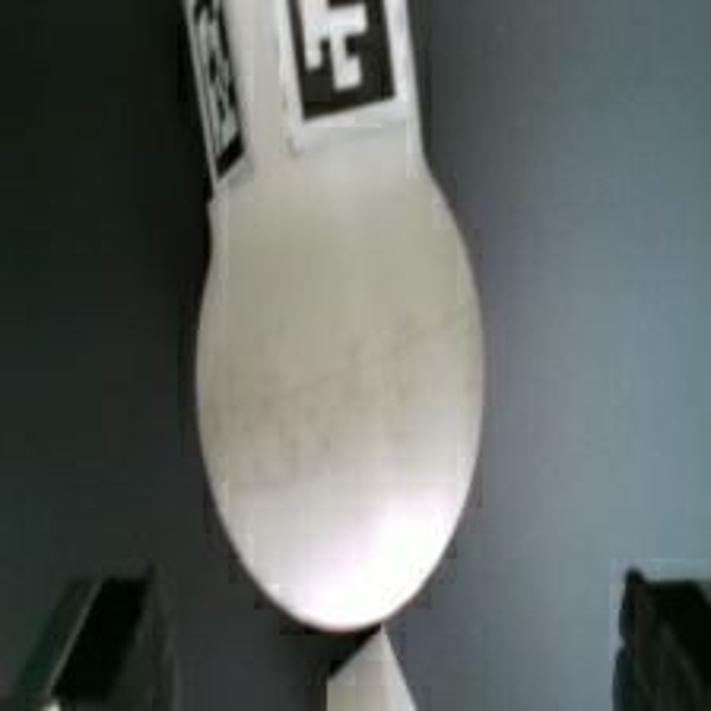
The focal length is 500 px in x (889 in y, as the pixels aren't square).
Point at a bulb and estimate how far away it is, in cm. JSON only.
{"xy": [341, 360], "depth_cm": 8.0}
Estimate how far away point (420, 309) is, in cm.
8.4
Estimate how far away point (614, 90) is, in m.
0.132
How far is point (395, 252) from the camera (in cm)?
8.5
